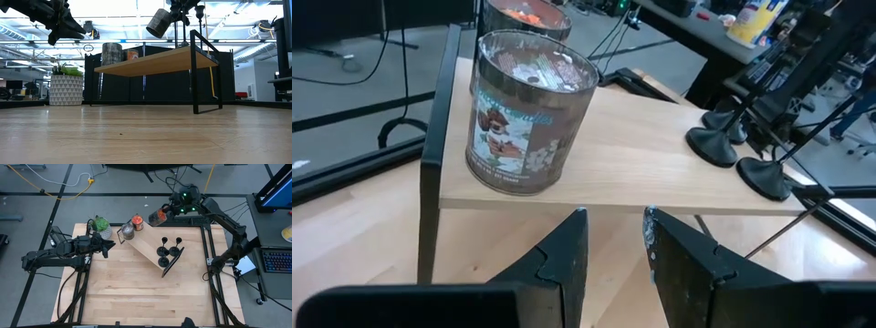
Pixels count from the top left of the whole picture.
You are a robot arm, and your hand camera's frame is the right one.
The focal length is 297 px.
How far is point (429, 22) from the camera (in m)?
2.279
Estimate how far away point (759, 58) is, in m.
1.008
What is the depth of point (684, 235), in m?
0.080
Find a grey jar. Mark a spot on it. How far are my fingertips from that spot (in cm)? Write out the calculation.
Where the fingertips would meet: at (613, 219), depth ≈ 11.0 cm
Grey jar: at (529, 109), depth ≈ 16.5 cm
Forward = object depth − fingertip depth = 16.5 − 11.0 = 5.5 cm
Right of the fingertips ≈ -4.2 cm
Down from the fingertips ≈ -5.1 cm
Distance = √(forward² + right² + down²) = √(5.5² + (-4.2)² + (-5.1)²) = 8.6 cm
